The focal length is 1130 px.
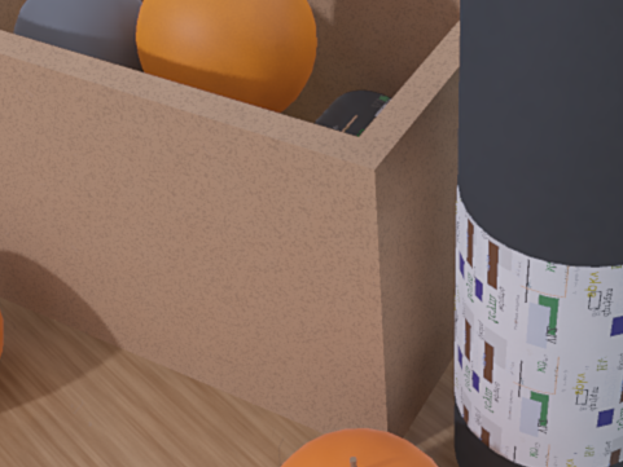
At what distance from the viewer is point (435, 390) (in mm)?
535

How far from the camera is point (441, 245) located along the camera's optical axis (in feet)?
1.58

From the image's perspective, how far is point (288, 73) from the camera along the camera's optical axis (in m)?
0.49

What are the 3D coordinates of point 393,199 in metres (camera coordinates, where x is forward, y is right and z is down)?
(0.416, 0.030, -0.012)

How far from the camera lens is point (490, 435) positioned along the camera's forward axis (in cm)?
45.5

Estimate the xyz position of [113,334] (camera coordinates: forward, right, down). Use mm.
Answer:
(566, -98, 50)

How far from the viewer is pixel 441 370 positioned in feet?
1.76

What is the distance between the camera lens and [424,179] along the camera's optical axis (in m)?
0.44

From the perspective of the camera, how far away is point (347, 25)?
60.9 cm

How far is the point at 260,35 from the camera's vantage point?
48.0 centimetres

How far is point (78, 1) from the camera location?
0.51m

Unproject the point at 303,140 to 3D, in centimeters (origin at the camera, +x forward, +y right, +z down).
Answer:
(40.8, -0.3, -3.4)

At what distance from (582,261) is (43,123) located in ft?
0.78
